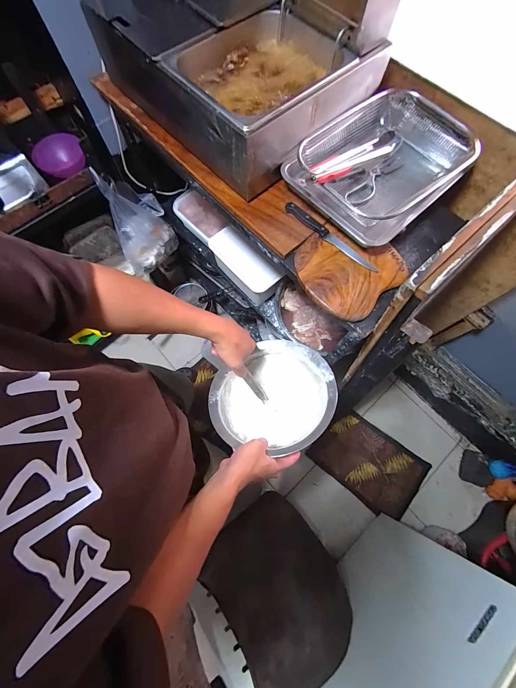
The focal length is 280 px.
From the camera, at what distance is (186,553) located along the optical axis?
368mm

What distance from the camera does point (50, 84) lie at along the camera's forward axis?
96.2 centimetres

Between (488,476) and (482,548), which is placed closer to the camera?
(482,548)

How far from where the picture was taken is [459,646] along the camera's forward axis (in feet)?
1.951

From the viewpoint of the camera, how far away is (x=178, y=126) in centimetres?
71.0

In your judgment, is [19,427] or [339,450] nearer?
[19,427]

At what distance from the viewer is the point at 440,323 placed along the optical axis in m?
1.046

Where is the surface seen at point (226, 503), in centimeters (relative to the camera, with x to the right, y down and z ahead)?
(-4.7, 24.1, 42.0)

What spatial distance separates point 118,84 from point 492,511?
2.091 meters

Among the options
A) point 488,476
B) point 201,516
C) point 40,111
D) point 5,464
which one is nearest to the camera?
point 5,464

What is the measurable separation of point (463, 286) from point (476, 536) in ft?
3.414

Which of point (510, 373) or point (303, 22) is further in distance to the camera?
point (510, 373)

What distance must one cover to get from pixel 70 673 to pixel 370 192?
83.3 cm

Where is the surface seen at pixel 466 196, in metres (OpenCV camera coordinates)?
(0.547, -0.387, 0.729)

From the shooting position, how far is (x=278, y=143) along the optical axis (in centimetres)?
56.2

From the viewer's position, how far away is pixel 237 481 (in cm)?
44.2

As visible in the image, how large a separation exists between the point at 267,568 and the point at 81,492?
0.777 metres

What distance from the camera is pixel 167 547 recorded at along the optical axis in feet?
1.210

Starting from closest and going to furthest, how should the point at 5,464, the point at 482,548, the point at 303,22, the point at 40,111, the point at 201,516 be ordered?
the point at 5,464 < the point at 201,516 < the point at 303,22 < the point at 40,111 < the point at 482,548

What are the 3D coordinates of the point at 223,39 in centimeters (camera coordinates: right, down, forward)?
(-7.7, -67.1, 61.4)

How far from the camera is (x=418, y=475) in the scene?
131.9 cm

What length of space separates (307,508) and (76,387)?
125.2 centimetres

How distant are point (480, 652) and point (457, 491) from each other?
86.0cm
